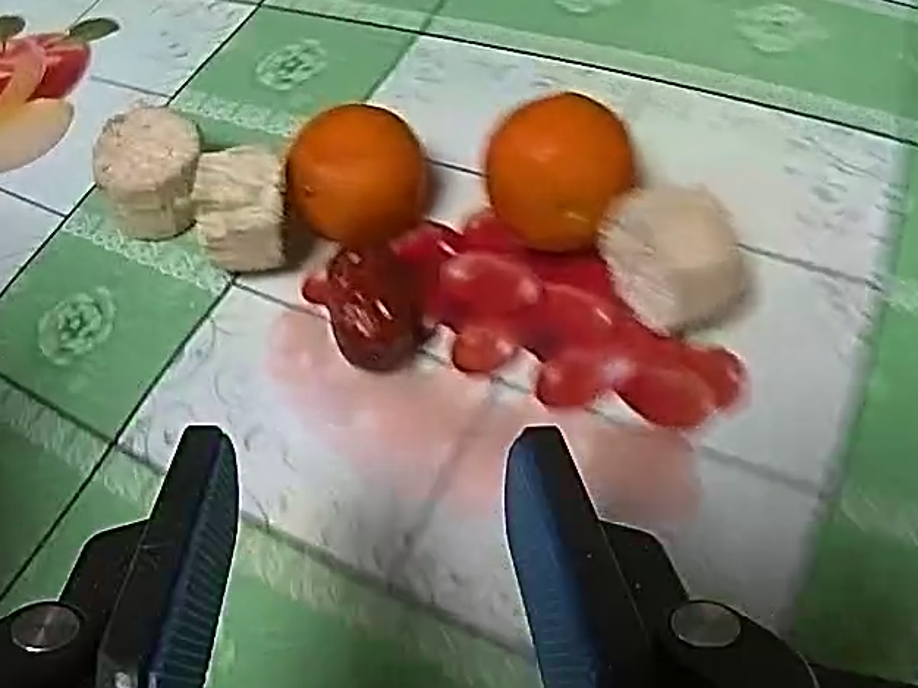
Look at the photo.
<question>What distance separates the wrinkled red date at [368, 286] from the camera?</question>
<answer>The camera is 178 mm from the wrinkled red date at [368, 286].</answer>
<question>how wide would u say the wrinkled red date at [368, 286] is</question>
<answer>About 18 mm.</answer>
